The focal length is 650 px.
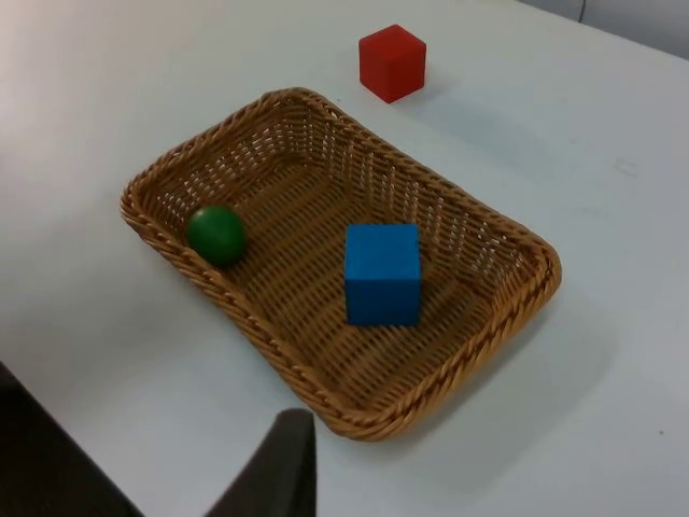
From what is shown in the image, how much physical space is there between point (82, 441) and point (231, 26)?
1.710ft

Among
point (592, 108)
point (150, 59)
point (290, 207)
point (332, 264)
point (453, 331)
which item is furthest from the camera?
point (150, 59)

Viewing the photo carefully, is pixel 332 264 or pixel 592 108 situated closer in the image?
pixel 332 264

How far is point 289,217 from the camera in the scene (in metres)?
0.536

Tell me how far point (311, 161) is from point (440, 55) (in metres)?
0.234

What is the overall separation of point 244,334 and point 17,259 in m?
0.236

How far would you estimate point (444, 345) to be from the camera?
17.59 inches

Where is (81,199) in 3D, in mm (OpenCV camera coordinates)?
(-229, -68, 577)

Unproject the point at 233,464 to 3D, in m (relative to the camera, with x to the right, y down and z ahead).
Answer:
(-0.069, 0.117, 0.411)

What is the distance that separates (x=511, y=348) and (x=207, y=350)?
21.5 cm

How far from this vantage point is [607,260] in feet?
1.676

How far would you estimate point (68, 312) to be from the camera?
494 mm

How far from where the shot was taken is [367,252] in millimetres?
434

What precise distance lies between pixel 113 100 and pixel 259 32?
0.617ft

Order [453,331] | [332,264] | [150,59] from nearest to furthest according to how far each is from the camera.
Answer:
1. [453,331]
2. [332,264]
3. [150,59]

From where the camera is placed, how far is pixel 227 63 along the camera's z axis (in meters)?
0.712

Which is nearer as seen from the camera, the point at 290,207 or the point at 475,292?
the point at 475,292

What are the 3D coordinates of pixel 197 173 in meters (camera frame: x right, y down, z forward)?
(-0.118, -0.084, 0.532)

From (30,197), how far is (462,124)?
1.306 ft

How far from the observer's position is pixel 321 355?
0.446 metres

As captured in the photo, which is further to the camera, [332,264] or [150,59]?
[150,59]

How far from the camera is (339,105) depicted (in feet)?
2.155

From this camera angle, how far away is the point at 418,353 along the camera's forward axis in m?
0.443
